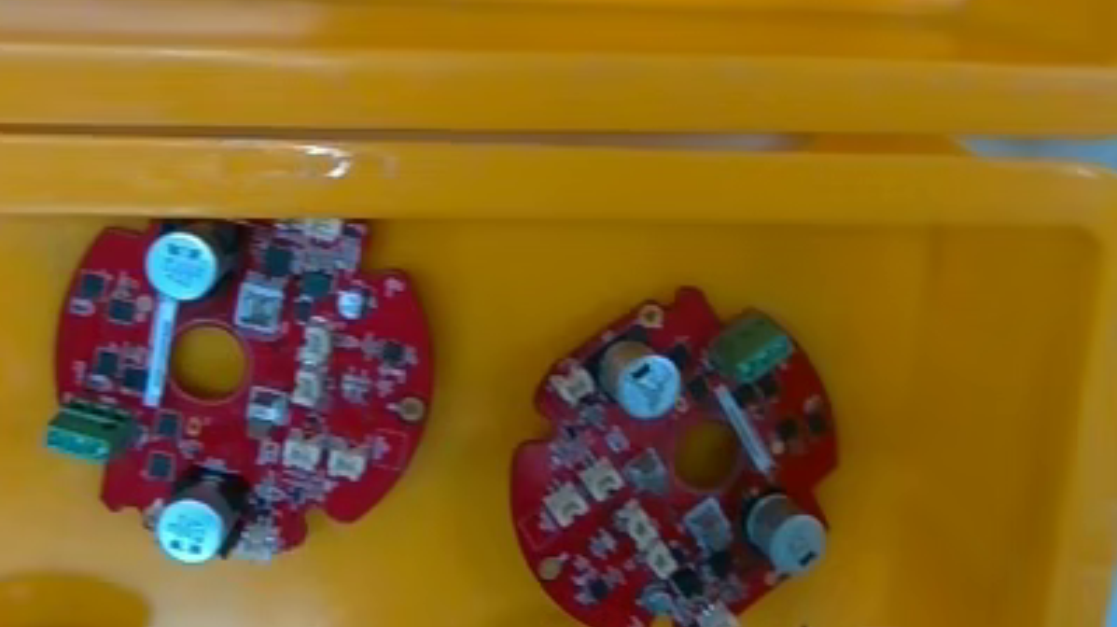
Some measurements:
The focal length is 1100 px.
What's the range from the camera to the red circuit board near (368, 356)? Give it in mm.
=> Roughly 263 mm from the viewpoint.
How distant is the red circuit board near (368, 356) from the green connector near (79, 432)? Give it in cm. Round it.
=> Approximately 7 cm.
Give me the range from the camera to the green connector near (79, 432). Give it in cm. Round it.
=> The green connector near (79, 432) sits about 25 cm away.
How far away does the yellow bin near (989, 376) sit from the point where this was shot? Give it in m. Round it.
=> Its depth is about 0.27 m.
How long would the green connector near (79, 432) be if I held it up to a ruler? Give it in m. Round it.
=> 0.02 m end to end.
